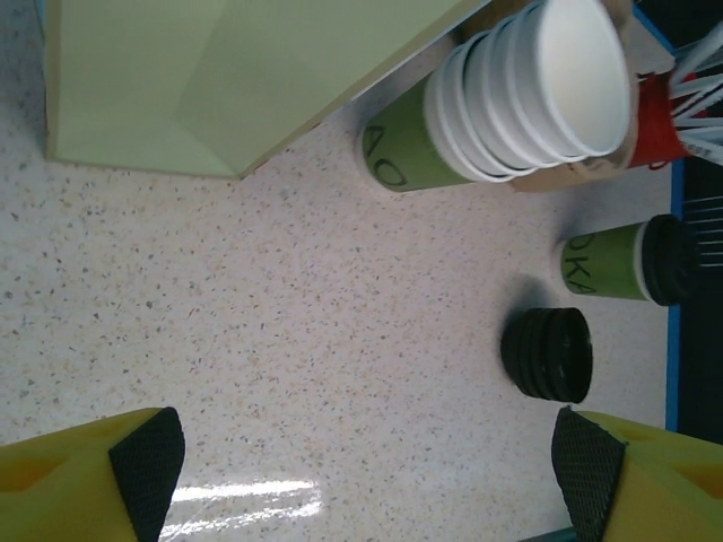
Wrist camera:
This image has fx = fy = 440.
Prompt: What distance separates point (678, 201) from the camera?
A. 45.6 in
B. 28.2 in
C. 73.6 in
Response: B

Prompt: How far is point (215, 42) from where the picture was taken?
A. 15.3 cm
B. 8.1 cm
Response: A

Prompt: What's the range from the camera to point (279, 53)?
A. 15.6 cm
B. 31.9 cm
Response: A

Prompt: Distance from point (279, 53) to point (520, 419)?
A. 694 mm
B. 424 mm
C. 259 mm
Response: B

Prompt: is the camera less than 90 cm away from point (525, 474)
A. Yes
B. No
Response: A

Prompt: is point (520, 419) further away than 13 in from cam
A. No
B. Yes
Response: B

